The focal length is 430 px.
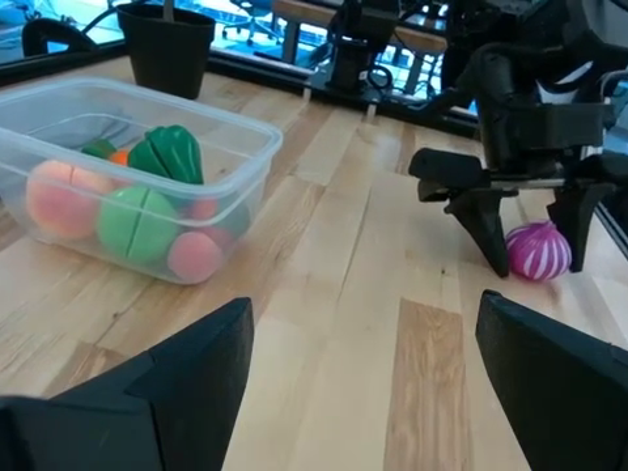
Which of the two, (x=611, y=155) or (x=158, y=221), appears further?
(x=611, y=155)

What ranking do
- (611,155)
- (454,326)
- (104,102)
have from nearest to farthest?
(454,326), (104,102), (611,155)

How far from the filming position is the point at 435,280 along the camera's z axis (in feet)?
1.116

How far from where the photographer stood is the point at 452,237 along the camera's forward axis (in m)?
0.405

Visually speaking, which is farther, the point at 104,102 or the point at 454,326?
the point at 104,102

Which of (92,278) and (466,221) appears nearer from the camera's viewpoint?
(92,278)

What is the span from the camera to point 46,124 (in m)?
0.308

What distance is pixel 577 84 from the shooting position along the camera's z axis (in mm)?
339

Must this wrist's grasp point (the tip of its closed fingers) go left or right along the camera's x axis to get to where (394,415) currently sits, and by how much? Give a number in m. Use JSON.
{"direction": "right", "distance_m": 0.032}

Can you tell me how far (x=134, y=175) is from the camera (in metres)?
0.224

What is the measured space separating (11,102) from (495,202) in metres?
0.362

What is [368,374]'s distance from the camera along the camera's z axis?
0.250 m

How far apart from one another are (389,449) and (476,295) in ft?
0.541

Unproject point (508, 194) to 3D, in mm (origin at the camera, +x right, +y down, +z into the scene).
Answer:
(175, -37, 378)

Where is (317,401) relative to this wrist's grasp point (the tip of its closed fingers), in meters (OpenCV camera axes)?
(-0.011, 0.070, 0.120)

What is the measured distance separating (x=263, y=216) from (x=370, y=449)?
8.54 inches

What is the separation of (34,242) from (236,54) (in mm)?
571

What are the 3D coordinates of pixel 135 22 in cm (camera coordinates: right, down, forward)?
(-21.3, -25.4, 51.0)

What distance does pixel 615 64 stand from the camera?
0.312 metres

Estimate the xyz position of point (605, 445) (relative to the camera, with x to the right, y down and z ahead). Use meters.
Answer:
(0.044, 0.032, 0.062)

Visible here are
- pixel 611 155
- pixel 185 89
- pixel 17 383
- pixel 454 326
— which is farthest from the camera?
pixel 185 89

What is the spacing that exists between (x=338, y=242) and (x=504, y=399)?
27.2 cm

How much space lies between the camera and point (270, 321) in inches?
10.73

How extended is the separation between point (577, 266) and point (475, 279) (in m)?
0.097

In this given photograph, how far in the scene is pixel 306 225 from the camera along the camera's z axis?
374mm

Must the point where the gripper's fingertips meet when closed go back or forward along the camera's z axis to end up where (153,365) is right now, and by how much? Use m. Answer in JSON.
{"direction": "back", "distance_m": 0.040}

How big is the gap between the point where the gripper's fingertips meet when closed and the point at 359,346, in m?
0.167
